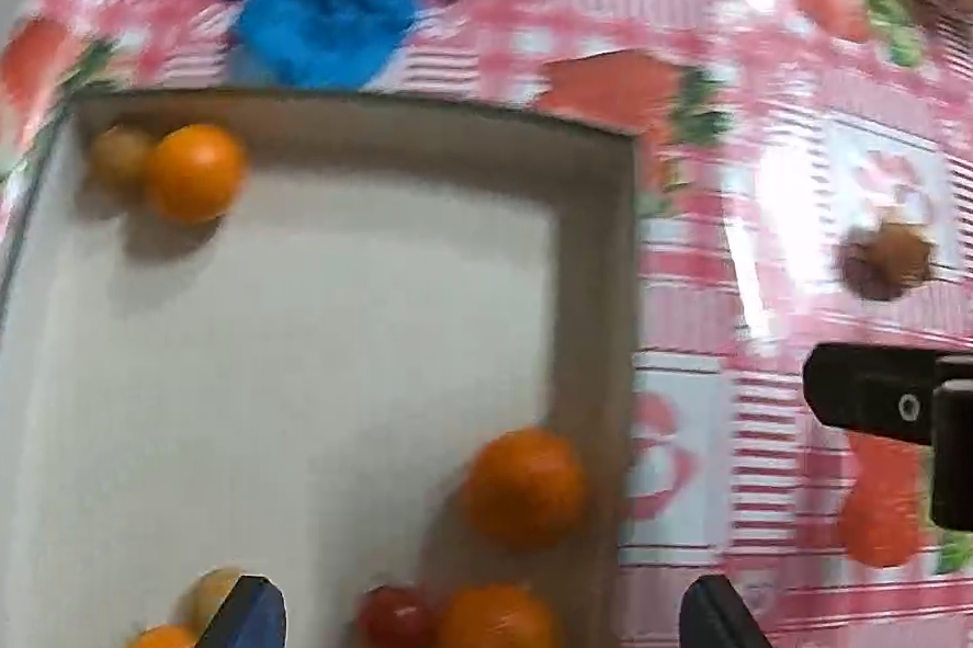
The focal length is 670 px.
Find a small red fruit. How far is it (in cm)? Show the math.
Location: (396, 623)
Edge pixels: (357, 616), (435, 632)
Size in the image = √((435 − 357)² + (632 − 616)²) = 80 px
Physical size ≈ 2.4 cm
Depth = focal length × physical size / size in the image = 670 × 2.4 / 80 = 20.1 cm
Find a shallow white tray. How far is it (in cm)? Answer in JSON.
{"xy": [274, 395], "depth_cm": 21.5}
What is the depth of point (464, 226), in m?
0.226
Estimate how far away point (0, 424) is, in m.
0.187
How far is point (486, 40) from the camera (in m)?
0.239
